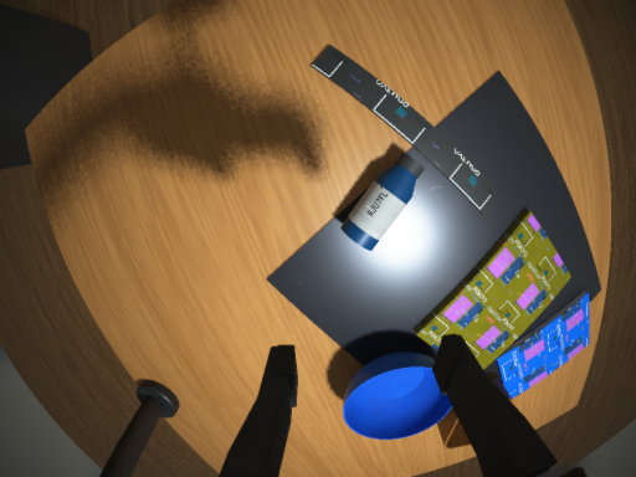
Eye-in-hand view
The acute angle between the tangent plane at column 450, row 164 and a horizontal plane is 0°.
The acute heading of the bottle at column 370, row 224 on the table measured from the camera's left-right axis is 56°.
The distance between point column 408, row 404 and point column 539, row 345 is 25.0 centimeters.
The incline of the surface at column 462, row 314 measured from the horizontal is 0°.
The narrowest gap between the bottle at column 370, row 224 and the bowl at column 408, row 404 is 14.5 centimeters.
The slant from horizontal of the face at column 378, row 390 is 1°.
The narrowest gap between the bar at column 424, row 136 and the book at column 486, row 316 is 4.4 centimeters.
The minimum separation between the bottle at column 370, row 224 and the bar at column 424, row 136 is 1.6 centimeters.
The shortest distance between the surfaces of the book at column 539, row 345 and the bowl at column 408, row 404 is 10.4 centimeters.
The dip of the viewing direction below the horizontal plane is 73°.
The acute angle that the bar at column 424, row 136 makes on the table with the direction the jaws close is 39°.
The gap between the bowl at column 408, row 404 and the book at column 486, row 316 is 1.7 centimeters.
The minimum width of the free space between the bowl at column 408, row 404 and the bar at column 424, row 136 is 19.6 centimeters.
